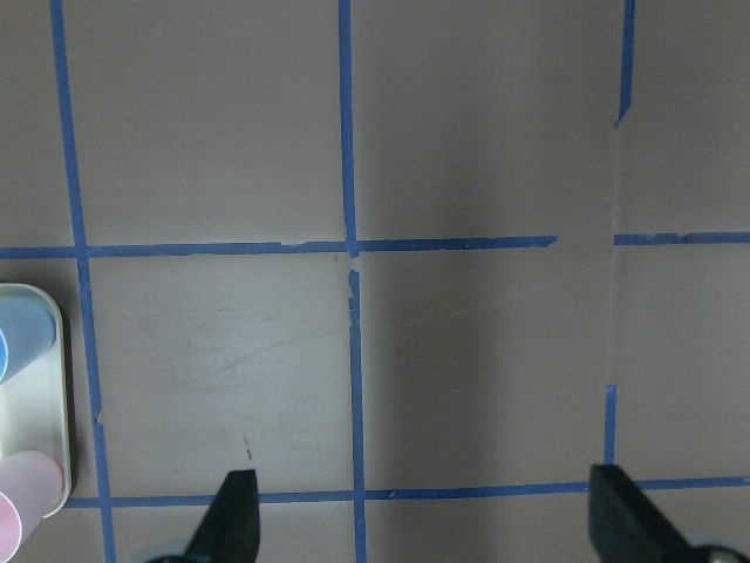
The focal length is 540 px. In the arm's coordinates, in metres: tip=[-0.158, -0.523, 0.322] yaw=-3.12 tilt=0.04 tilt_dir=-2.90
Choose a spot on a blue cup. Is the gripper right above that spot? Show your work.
Blue cup: at (27, 323)
Going straight down, the gripper lands at: (380, 308)
Offset right in the image ≈ -0.293 m
Offset up in the image ≈ 0.003 m
Image right, in the arm's axes = (cos(yaw), sin(yaw)) = (cos(-3.12), sin(-3.12)) = (-1.000, -0.022)
Image up, in the arm's axes = (-sin(yaw), cos(yaw)) = (0.022, -1.000)
Move = offset right × image right + offset up × image up = -0.293 × (-1.000, -0.022) + 0.003 × (0.022, -1.000) = (0.293, 0.003) m
Target = tip + move = (-0.158, -0.523) + (0.293, 0.003) = (0.135, -0.520) m
Distance to move = √(0.293² + 0.003²) = 0.293 m
Lined up (within 0.02 m)? 0.293 ≥ 0.02, so no
